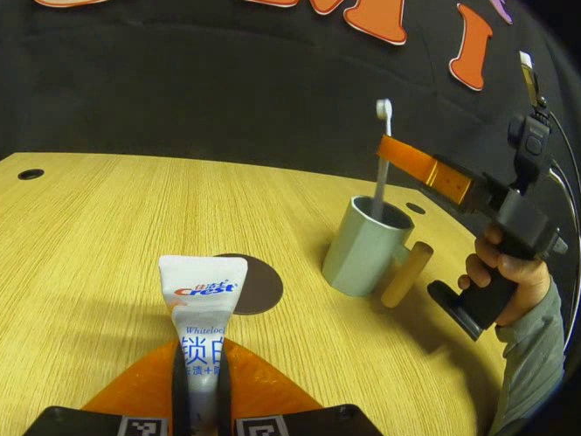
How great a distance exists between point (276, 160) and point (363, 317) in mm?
507

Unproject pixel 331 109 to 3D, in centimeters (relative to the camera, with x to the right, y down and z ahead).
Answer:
(12.1, -30.4, 66.2)

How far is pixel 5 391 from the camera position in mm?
92

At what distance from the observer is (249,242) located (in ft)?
1.351

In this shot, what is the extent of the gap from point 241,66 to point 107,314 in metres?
0.607

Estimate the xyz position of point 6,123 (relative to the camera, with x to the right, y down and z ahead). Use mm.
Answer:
(-707, -305, 404)

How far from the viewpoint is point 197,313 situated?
126 mm

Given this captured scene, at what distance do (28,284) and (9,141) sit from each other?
0.610 metres

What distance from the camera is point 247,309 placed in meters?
0.291

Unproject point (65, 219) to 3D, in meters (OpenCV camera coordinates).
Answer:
(-0.334, 0.002, 0.322)

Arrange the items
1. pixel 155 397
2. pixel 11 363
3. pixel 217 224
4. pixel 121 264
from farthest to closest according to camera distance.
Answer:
pixel 217 224 > pixel 121 264 > pixel 11 363 > pixel 155 397

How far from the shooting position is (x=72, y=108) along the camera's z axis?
469mm

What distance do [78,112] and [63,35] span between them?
0.790ft

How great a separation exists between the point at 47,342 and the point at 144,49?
646mm

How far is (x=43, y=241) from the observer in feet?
0.871

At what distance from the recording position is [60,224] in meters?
0.310

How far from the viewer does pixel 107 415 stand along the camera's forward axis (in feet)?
0.165

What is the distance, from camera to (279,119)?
646mm

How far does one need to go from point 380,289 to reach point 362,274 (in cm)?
7.4

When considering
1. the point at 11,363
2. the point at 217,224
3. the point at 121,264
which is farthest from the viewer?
the point at 217,224

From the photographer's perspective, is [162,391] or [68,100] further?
[68,100]

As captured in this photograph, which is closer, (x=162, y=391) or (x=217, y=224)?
(x=162, y=391)

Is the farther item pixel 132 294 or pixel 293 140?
pixel 293 140
